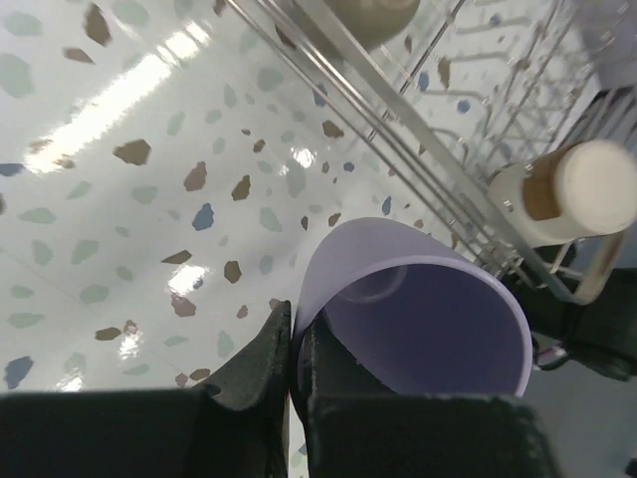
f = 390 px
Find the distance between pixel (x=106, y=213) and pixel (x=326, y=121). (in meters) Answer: Estimated: 0.160 m.
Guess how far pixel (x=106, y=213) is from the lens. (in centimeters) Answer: 22.7 cm, roughly.
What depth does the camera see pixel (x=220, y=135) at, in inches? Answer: Roughly 9.9 in.
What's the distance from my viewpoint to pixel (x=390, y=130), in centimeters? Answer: Approximately 26.1 cm.
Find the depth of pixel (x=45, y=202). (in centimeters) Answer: The camera is 21.2 cm from pixel (x=45, y=202).
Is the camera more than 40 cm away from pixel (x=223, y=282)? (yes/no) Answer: no
